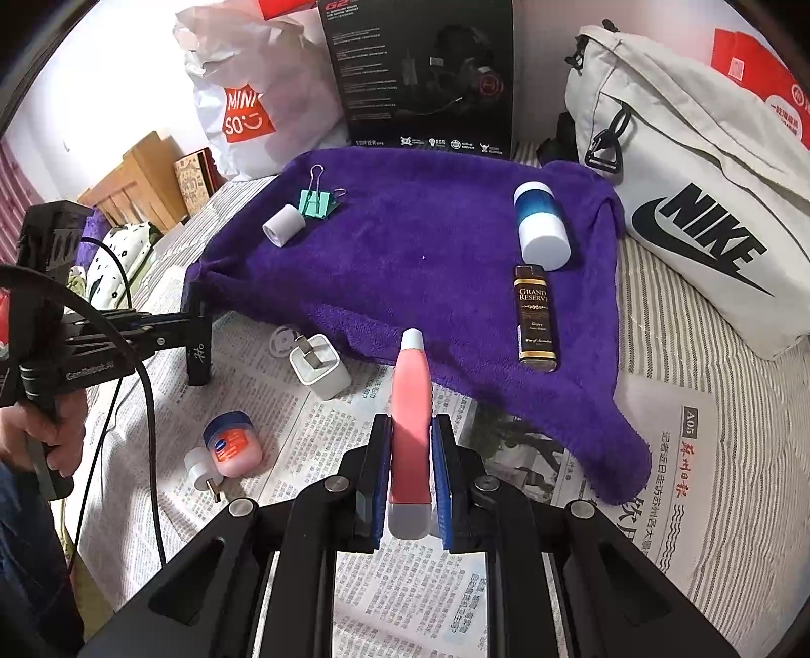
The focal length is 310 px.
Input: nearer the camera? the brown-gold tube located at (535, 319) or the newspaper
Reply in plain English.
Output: Should be the newspaper.
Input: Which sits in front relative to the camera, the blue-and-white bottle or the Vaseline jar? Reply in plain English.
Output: The nearer one is the Vaseline jar.
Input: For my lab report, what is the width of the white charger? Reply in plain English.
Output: That'd be about 2.7 centimeters.
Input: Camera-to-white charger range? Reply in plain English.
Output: Somewhere near 16.7 centimeters.
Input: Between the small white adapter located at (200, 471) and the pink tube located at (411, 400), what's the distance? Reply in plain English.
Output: Best guess: 14.1 centimeters.
